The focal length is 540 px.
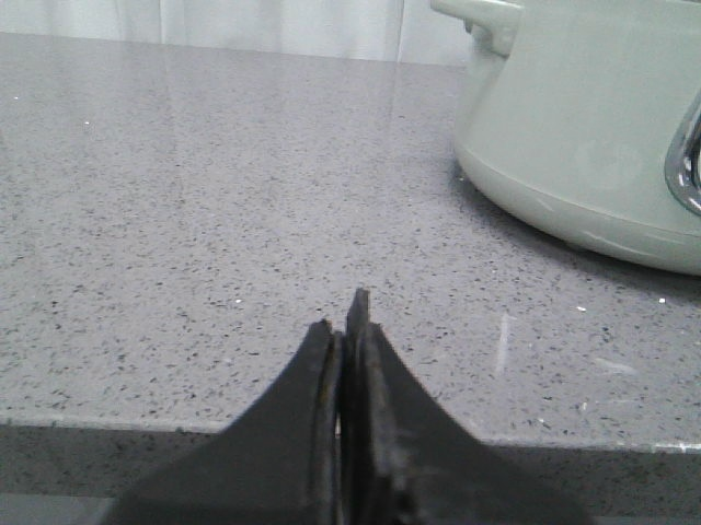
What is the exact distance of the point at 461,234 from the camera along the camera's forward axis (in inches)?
12.26

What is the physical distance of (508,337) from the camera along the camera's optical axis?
23.1 centimetres

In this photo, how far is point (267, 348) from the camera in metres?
0.215

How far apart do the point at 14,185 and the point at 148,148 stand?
9.5cm

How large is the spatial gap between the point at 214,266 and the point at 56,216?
0.105 meters

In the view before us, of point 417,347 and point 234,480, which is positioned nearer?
point 234,480

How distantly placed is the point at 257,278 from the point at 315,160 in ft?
0.542

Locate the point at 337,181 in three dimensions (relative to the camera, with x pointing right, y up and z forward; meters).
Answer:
(-0.009, 0.040, 0.370)

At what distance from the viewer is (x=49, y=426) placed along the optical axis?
17.7 centimetres

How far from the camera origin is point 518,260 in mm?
289

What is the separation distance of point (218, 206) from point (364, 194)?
0.094 m

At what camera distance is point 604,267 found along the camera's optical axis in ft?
0.948

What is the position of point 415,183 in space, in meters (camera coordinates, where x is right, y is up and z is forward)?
(0.045, 0.039, 0.375)

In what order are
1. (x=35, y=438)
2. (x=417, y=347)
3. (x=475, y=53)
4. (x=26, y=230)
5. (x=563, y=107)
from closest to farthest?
(x=35, y=438), (x=417, y=347), (x=563, y=107), (x=26, y=230), (x=475, y=53)

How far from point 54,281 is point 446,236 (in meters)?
0.201

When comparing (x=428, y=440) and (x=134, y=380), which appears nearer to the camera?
(x=428, y=440)

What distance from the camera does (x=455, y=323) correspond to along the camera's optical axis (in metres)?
0.237

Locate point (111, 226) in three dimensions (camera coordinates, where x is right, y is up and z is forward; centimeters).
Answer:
(-13.0, 0.6, 29.3)

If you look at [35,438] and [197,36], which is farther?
[197,36]

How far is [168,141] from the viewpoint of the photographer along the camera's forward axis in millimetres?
414

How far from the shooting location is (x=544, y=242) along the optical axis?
0.310m

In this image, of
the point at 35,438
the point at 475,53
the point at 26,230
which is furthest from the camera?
the point at 475,53

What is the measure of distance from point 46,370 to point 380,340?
5.85 inches
